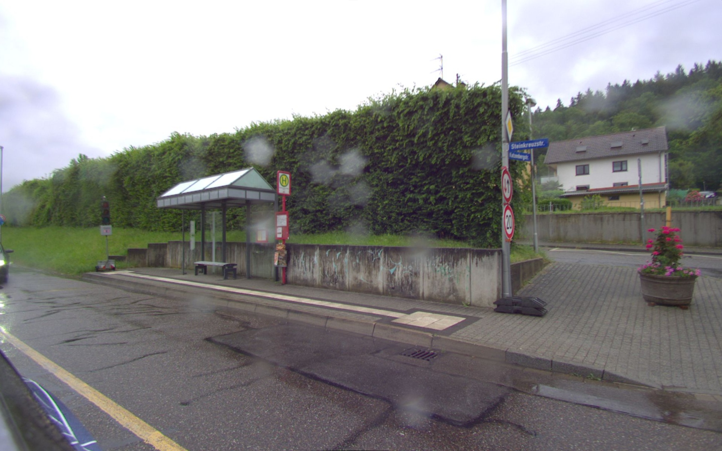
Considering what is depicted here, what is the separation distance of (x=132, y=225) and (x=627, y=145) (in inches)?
2263

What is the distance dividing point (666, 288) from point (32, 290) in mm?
15010

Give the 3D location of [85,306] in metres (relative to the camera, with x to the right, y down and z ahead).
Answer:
(-5.85, 1.74, 8.15)

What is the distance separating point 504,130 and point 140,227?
1958 cm

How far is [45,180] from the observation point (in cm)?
3281

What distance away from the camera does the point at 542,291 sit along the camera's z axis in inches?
289

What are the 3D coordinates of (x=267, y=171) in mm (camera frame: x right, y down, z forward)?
(-3214, -1876, 13777)

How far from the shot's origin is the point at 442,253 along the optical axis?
7.43 metres

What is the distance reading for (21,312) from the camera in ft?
24.7

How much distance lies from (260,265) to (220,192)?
2.87 meters

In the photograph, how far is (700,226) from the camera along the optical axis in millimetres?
13161

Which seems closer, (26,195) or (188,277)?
(188,277)

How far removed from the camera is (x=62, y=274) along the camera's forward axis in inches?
621

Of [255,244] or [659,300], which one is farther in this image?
[255,244]

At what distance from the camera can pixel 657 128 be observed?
50280mm

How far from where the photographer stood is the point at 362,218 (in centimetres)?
1162

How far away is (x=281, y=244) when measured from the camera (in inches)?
439

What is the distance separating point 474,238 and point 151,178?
16.3 m

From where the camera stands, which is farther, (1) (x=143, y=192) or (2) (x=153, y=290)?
(1) (x=143, y=192)

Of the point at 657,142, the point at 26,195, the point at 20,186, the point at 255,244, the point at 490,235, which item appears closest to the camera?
the point at 490,235

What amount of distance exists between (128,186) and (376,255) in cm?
1735

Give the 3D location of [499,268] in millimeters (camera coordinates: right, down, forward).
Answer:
(2558, 772, 6678)

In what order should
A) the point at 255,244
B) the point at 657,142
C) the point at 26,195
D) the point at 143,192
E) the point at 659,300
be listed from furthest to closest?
the point at 657,142 → the point at 26,195 → the point at 143,192 → the point at 255,244 → the point at 659,300
